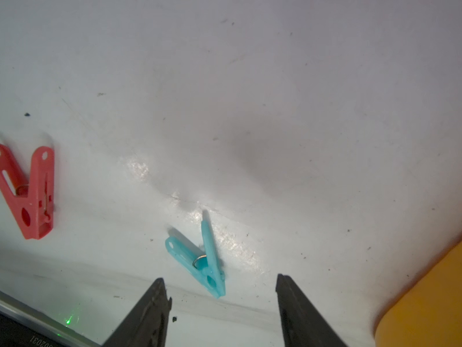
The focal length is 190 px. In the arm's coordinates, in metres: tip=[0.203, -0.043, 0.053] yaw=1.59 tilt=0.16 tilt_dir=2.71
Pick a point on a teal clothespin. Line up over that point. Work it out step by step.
Teal clothespin: pixel (203, 266)
Going straight down, the gripper lands at: (211, 231)
Error right in the image ≈ -0.005 m
Error up in the image ≈ -0.025 m
Image right, in the arm's axes = (cos(yaw), sin(yaw)) = (cos(1.59), sin(1.59)) = (-0.019, 1.000)
Image up, in the arm's axes = (-sin(yaw), cos(yaw)) = (-1.000, -0.019)
Move = error right × image right + error up × image up = -0.005 × (-0.019, 1.000) + (-0.025) × (-1.000, -0.019) = (0.025, -0.005) m
Goal = tip + move = (0.203, -0.043) + (0.025, -0.005) = (0.228, -0.048) m
Distance to move = √(0.025² + (-0.005)²) = 0.025 m
Lined up before the move (within 0.02 m)? 0.025 ≥ 0.02, so no
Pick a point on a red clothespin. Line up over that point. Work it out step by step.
Red clothespin: pixel (30, 203)
Going straight down, the gripper lands at: (211, 231)
Error right in the image ≈ -0.106 m
Error up in the image ≈ 0.027 m
Image right, in the arm's axes = (cos(yaw), sin(yaw)) = (cos(1.59), sin(1.59)) = (-0.019, 1.000)
Image up, in the arm's axes = (-sin(yaw), cos(yaw)) = (-1.000, -0.019)
Move = error right × image right + error up × image up = -0.106 × (-0.019, 1.000) + 0.027 × (-1.000, -0.019) = (-0.025, -0.107) m
Goal = tip + move = (0.203, -0.043) + (-0.025, -0.107) = (0.178, -0.150) m
Distance to move = √((-0.025)² + (-0.107)²) = 0.110 m
Lined up before the move (within 0.02 m)? 0.110 ≥ 0.02, so no
